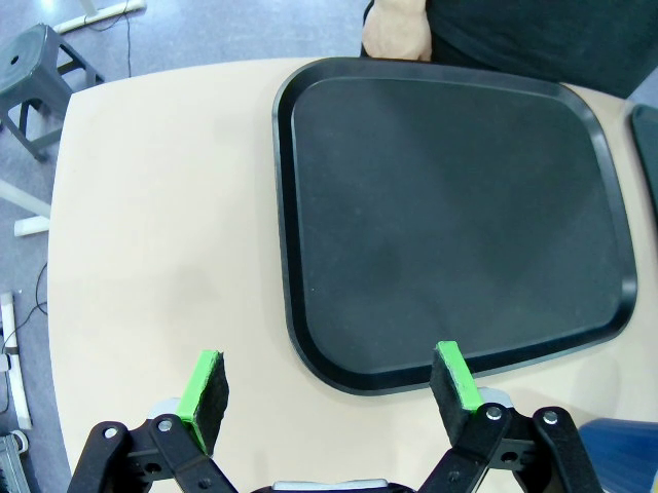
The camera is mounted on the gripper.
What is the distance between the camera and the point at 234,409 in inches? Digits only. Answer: 9.4
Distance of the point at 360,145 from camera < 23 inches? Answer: Yes.
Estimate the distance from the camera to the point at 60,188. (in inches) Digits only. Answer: 9.9
